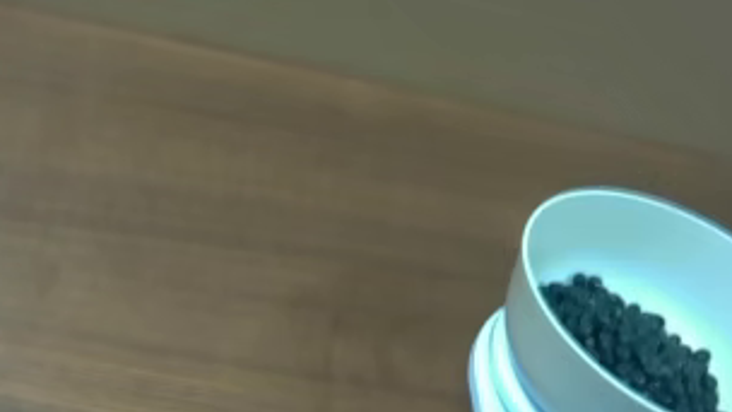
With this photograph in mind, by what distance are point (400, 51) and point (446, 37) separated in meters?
0.039

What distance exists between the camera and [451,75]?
2.285 ft

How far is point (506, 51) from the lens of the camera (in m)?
0.684

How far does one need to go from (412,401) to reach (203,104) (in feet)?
0.933

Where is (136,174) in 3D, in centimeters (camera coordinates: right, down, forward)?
(-15.3, -2.1, 51.1)

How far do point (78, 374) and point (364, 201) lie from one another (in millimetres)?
244

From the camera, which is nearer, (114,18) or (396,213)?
(396,213)

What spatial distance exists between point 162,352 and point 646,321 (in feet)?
0.892

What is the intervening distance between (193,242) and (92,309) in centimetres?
8.3

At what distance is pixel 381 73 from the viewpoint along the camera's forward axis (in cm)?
69.1

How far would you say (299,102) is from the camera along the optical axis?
2.070 feet

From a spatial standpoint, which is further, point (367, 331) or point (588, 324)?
point (367, 331)

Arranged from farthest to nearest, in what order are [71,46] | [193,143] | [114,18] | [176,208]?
[114,18]
[71,46]
[193,143]
[176,208]

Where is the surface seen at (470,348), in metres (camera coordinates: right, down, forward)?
(0.063, 0.087, 0.480)

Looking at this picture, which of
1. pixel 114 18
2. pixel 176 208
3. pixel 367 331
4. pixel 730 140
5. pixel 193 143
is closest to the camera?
pixel 367 331

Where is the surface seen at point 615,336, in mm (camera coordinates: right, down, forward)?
(133, 71, 431)

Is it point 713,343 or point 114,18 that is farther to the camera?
point 114,18

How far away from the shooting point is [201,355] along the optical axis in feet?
1.363

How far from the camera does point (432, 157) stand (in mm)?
623

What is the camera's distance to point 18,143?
500mm

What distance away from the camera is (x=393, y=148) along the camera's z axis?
2.025ft

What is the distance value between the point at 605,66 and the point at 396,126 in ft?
0.641

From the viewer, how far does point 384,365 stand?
450mm
